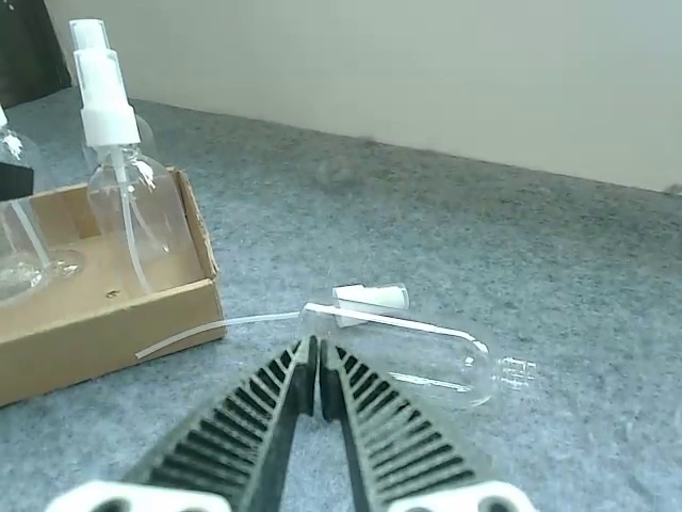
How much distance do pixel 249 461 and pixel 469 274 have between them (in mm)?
239

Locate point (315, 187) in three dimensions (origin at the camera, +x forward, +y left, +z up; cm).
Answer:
(40.6, 3.1, 5.9)

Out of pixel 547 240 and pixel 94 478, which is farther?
pixel 547 240

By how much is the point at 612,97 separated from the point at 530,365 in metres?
0.236

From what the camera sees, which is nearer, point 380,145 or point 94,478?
point 94,478

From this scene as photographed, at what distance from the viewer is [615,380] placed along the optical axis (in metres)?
0.238

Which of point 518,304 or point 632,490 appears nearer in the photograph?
point 632,490

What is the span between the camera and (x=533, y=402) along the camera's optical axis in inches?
9.02

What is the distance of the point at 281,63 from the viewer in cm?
48.4

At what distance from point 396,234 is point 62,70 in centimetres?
56.7

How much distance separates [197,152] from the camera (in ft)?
1.547

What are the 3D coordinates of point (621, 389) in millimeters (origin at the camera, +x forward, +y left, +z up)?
(234, -130, -64)

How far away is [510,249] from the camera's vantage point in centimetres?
32.8

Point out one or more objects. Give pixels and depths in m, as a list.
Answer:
- pale wall (426, 64): 0.416 m

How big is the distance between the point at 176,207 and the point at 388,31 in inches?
10.53

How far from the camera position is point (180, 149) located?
475 mm

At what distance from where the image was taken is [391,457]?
8.8cm

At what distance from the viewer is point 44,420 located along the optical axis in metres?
0.228
